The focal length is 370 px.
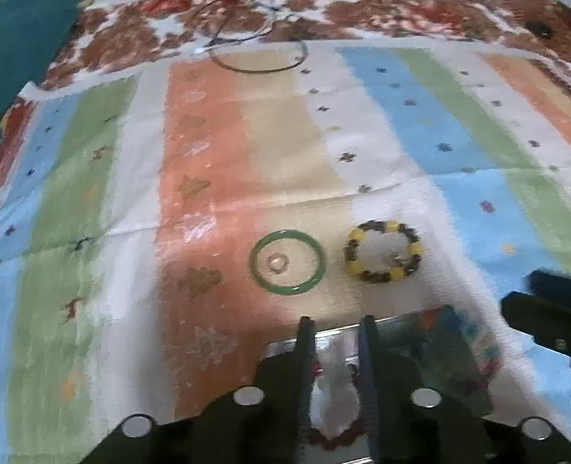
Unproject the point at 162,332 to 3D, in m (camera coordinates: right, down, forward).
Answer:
(-0.110, 0.087, 0.300)

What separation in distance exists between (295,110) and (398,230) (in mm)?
250

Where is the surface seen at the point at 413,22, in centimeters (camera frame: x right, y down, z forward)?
(30.0, -52.5, 75.7)

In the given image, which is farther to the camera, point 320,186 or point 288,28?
point 288,28

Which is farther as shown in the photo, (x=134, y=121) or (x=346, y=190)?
(x=134, y=121)

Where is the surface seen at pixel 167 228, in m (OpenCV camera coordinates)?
(-0.127, -0.004, 0.376)

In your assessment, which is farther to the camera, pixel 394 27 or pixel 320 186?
pixel 394 27

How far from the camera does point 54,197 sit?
41.7cm

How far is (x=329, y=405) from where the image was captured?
260mm

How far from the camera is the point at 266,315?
1.034 feet

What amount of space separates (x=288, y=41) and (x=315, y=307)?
0.58 metres

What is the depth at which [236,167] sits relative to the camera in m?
0.44

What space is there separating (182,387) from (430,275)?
0.821 ft

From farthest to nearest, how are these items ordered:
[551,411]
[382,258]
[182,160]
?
1. [182,160]
2. [382,258]
3. [551,411]

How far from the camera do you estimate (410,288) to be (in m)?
0.33

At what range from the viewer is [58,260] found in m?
0.35

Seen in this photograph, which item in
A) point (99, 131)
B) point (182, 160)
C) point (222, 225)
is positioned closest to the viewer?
point (222, 225)

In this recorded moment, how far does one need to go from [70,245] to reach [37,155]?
23.9 centimetres

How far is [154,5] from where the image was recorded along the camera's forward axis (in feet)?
2.54

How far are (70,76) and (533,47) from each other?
116.5 centimetres

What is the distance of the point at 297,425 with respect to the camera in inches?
2.77

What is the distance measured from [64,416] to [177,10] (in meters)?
0.86

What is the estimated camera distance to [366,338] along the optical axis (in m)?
0.10
